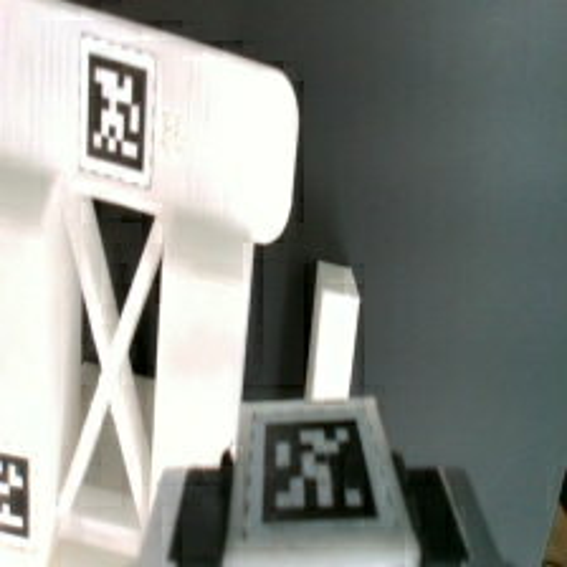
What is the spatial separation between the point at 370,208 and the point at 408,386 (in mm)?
71

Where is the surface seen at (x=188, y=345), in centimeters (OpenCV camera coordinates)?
(-3.6, 1.4, 14.7)

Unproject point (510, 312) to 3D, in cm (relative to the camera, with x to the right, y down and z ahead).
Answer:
(13.8, 1.2, 24.9)

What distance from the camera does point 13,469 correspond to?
153 mm

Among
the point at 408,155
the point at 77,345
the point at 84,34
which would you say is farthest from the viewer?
the point at 408,155

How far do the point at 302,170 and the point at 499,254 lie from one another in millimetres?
123

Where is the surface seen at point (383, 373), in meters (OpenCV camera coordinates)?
(0.061, 0.034, 0.254)

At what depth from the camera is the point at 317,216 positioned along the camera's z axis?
0.775ft

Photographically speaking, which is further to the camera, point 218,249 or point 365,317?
point 365,317

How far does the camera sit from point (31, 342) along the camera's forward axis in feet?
0.48

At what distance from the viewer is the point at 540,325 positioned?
0.825ft

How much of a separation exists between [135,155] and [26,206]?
0.04m

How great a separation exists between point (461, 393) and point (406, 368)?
3.8 cm

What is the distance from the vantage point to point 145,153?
14.7 cm

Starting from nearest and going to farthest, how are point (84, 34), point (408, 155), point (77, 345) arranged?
1. point (84, 34)
2. point (77, 345)
3. point (408, 155)

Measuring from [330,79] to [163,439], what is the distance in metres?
0.14

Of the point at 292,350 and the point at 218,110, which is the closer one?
the point at 218,110

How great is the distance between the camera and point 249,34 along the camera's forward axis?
0.22m

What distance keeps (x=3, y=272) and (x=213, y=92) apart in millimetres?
83

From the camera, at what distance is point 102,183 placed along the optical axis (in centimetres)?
15.0

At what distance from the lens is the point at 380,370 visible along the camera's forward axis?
0.25 m

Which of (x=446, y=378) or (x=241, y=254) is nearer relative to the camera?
(x=241, y=254)

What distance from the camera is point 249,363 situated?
252mm
